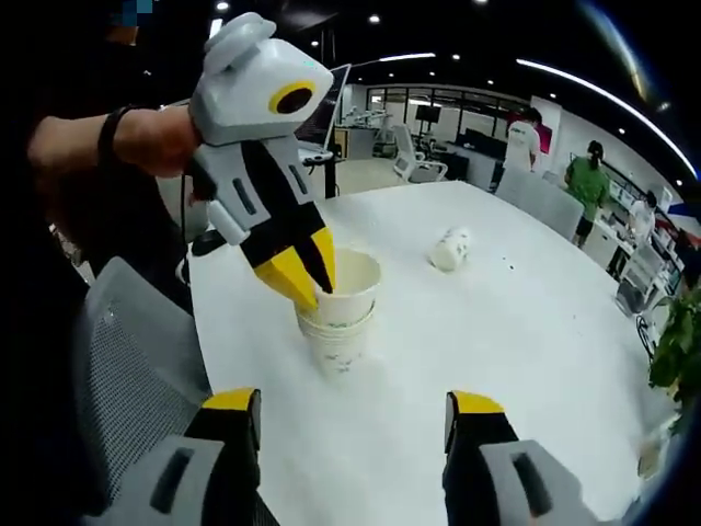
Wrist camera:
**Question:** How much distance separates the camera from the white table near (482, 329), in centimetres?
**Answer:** 31.1 centimetres

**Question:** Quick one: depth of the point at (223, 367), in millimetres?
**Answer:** 248 millimetres

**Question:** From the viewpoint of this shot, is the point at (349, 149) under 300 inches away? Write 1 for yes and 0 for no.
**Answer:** 1

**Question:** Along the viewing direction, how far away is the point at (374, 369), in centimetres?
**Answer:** 26.2 centimetres

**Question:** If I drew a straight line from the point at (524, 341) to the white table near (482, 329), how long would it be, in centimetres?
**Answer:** 8.5 centimetres

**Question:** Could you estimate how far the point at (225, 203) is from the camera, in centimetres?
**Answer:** 11.7 centimetres

